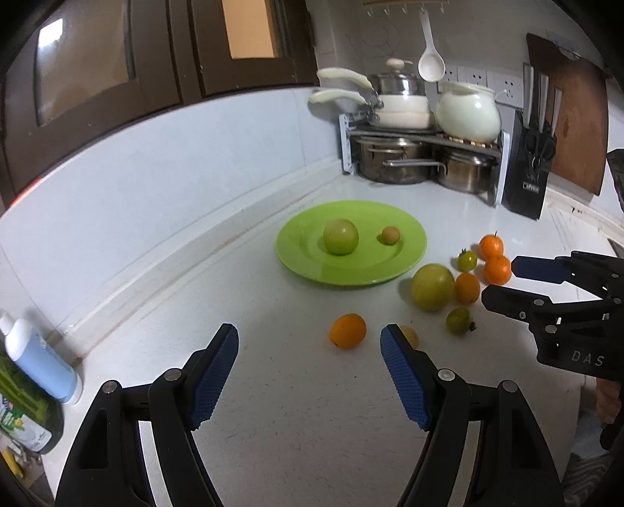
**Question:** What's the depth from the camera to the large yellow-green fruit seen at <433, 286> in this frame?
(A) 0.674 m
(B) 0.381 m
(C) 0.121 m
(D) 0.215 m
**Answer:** (D) 0.215 m

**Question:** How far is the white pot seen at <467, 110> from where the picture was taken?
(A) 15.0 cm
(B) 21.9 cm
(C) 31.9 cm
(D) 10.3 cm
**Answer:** (C) 31.9 cm

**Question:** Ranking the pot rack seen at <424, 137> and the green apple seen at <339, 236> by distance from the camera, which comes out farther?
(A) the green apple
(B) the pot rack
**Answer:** (B) the pot rack

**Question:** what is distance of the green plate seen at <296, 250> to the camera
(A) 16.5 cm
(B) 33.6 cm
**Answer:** (B) 33.6 cm

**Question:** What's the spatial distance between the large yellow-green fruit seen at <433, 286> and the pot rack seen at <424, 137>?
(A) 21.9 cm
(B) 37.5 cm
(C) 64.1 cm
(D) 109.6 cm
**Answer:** (B) 37.5 cm

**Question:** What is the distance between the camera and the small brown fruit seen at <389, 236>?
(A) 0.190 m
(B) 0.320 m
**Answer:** (B) 0.320 m

